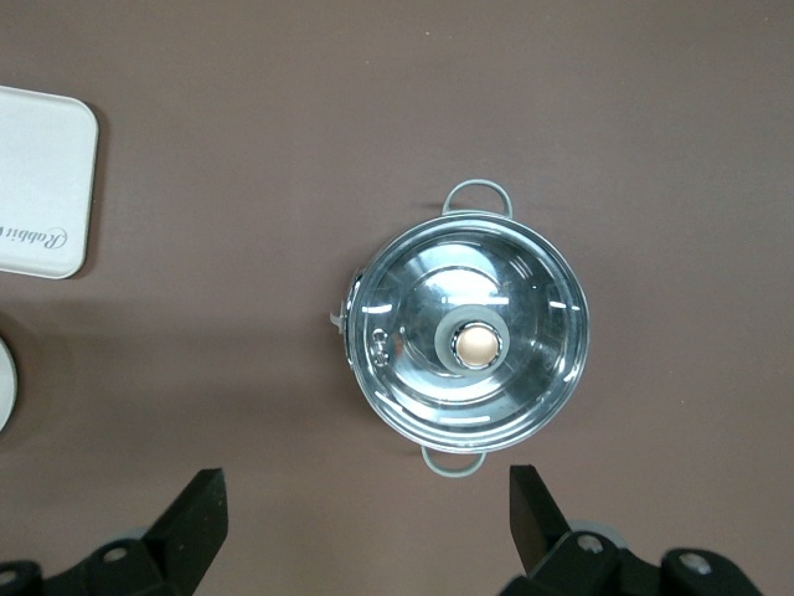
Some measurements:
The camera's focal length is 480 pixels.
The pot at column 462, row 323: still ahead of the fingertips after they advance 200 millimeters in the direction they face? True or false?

True.

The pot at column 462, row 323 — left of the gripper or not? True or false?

False.

